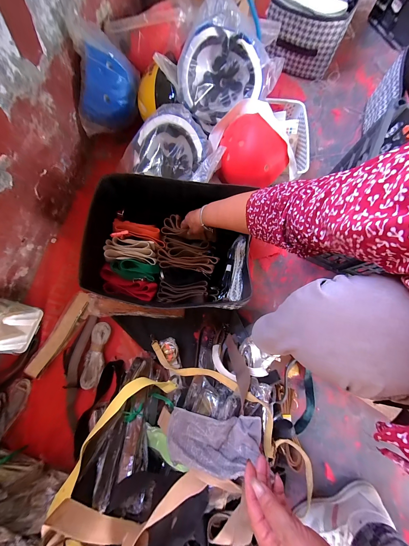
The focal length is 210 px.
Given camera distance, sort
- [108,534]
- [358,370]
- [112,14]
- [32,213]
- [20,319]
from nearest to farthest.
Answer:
[358,370] < [108,534] < [20,319] < [32,213] < [112,14]

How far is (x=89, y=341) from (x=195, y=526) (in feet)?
1.491

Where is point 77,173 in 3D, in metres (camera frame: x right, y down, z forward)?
(-0.433, -0.339, 0.707)

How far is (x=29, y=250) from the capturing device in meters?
0.618

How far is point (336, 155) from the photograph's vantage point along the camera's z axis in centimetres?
78.5

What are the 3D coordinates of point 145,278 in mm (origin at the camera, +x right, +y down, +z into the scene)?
(-164, 16, 572)

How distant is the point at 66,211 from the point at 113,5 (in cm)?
69.3

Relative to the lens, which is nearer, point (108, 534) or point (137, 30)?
point (108, 534)

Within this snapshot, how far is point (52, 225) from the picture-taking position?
659 millimetres

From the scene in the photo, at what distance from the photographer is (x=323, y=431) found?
0.571 metres

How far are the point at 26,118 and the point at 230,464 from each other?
0.903 metres

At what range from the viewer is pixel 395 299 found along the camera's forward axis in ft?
0.590

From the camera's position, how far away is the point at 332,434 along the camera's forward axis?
570mm

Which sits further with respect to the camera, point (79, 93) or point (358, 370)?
point (79, 93)

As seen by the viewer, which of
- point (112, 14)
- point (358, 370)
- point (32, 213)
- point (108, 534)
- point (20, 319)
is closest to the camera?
point (358, 370)

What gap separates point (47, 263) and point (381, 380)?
2.705 feet

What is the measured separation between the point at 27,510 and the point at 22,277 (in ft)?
1.792

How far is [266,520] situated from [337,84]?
1.363m

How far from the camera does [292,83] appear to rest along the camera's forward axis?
87.0cm

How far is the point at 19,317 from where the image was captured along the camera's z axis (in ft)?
1.674

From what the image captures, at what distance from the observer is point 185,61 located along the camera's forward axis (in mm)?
579

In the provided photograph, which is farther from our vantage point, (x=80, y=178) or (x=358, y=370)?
(x=80, y=178)

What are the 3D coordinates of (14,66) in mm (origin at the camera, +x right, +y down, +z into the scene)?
(-421, -457, 458)
